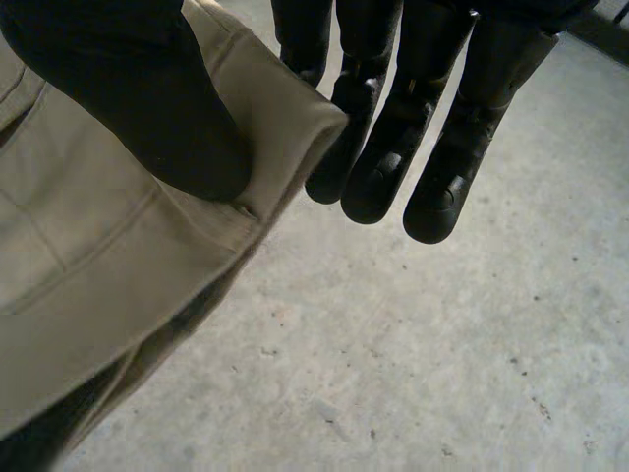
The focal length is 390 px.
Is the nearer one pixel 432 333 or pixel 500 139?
pixel 432 333

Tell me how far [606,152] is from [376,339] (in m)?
0.751

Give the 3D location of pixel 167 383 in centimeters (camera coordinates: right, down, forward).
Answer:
(-20.6, 21.6, 55.3)

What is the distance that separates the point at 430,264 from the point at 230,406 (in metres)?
0.411

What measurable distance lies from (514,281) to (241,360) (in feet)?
1.660

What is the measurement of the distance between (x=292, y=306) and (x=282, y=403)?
146 millimetres

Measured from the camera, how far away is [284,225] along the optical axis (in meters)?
0.698

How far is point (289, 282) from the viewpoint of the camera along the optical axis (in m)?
0.647

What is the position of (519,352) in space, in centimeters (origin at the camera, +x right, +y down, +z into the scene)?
(34.8, 20.0, 64.2)

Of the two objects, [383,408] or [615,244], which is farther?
[615,244]

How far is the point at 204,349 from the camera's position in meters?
0.580

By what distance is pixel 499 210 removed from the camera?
0.782 metres

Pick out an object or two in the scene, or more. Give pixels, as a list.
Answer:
- shorts (88, 286)

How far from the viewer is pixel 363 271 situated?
673mm

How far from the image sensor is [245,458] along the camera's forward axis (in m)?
0.519

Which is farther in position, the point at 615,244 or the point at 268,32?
the point at 268,32

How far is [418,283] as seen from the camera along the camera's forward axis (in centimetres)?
67.7

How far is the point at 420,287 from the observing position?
0.675m
